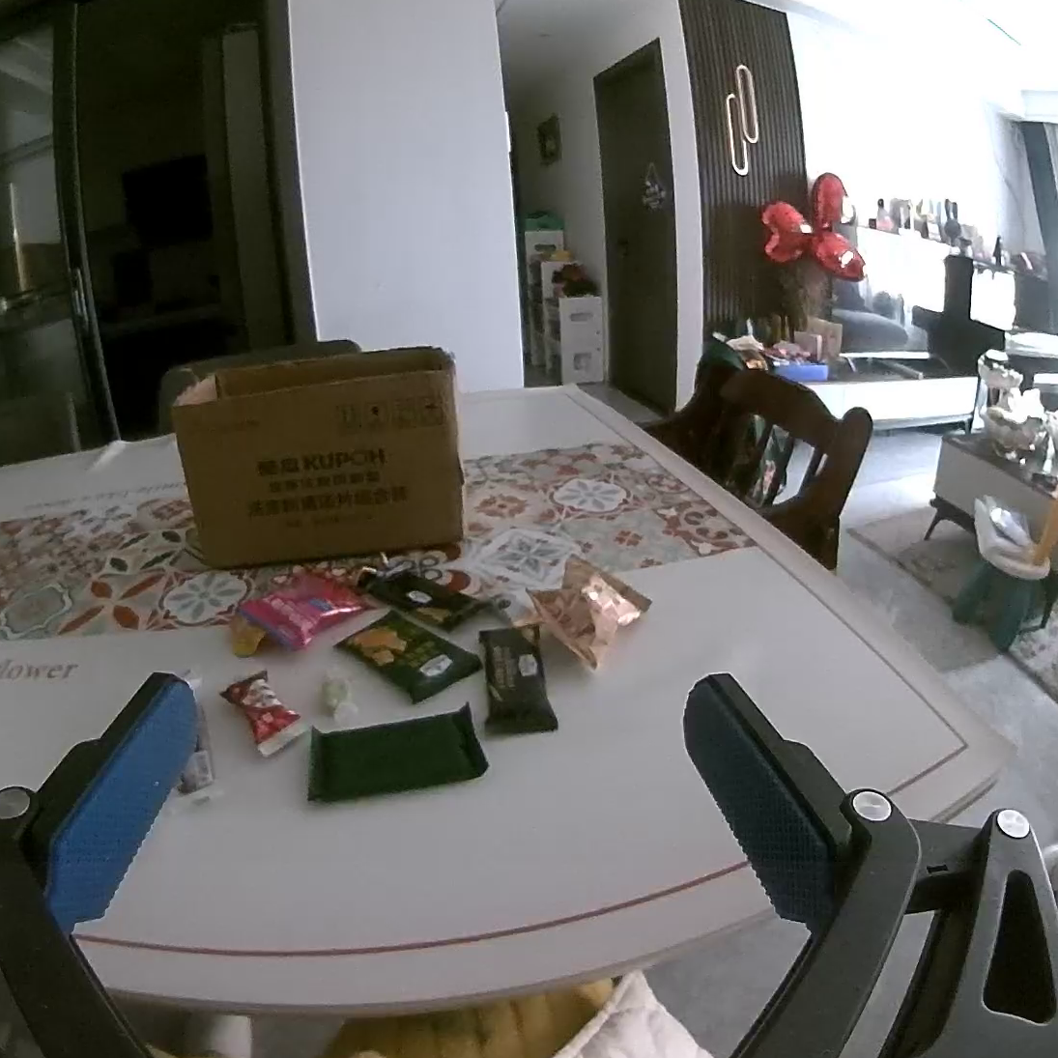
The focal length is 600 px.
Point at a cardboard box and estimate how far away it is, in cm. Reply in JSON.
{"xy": [322, 455], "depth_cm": 46.2}
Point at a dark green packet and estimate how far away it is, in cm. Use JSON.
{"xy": [396, 646], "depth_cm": 37.3}
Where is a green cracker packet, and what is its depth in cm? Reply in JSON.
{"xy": [408, 590], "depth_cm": 43.5}
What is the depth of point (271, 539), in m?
0.488
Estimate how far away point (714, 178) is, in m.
2.261
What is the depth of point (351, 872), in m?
0.231
